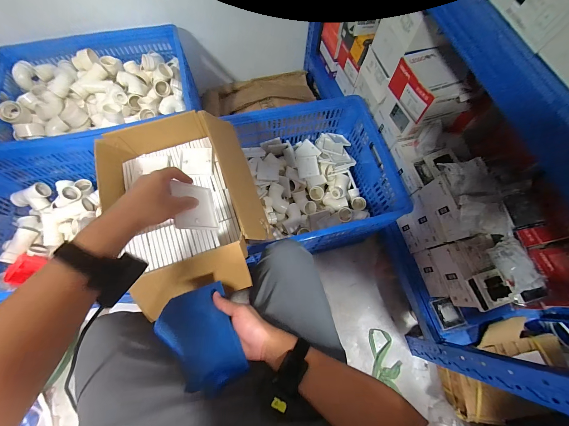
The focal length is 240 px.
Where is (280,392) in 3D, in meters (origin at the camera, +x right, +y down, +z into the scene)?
(-0.006, 0.273, 0.364)

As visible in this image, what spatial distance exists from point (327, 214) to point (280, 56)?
0.880 m

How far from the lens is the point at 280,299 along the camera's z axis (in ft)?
1.561

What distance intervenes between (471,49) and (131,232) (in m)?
0.659

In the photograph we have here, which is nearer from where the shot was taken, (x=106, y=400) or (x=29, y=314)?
(x=29, y=314)

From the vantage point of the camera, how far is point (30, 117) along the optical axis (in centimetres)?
83.1

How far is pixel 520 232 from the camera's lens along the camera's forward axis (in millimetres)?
714

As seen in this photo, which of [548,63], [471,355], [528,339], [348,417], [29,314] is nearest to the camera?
[29,314]

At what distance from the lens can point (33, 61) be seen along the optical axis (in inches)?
35.11

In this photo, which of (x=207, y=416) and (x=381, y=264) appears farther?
(x=381, y=264)

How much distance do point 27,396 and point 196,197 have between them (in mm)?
299

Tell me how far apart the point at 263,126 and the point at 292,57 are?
0.578 meters

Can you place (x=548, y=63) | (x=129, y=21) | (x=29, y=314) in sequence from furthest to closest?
(x=129, y=21) → (x=548, y=63) → (x=29, y=314)

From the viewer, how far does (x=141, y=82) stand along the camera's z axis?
3.053ft

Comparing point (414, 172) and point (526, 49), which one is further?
point (414, 172)

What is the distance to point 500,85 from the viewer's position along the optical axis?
1.448 ft

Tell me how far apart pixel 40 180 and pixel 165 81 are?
0.576 m

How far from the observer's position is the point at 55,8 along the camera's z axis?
914 millimetres

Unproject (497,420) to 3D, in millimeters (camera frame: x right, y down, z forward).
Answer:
(638, 621, 719)

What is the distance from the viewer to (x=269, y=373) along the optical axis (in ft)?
1.228

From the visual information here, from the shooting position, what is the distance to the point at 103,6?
0.962 m

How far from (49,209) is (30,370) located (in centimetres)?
92.5

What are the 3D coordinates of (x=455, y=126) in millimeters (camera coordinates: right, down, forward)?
(544, -276, 765)
